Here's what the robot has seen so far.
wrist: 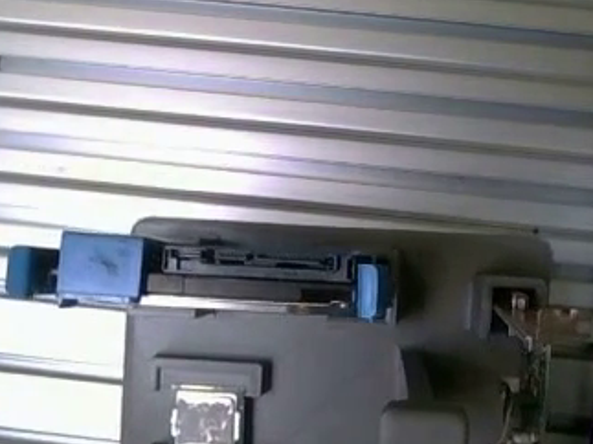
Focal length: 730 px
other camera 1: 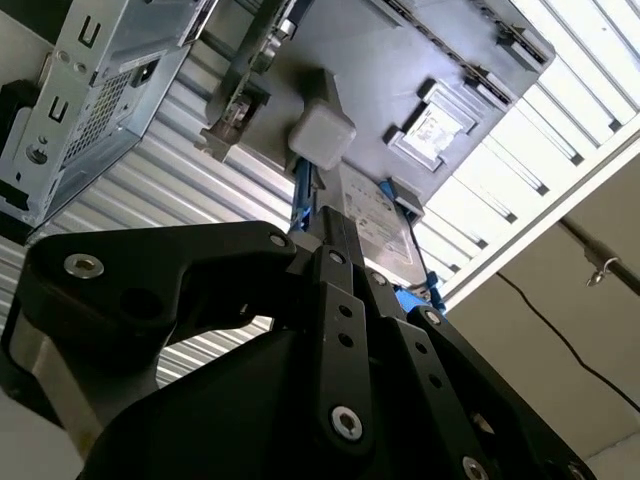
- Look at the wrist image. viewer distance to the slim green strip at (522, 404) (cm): 29.4
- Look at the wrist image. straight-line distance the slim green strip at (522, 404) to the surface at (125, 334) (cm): 20.8
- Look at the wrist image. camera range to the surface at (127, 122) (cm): 39.6
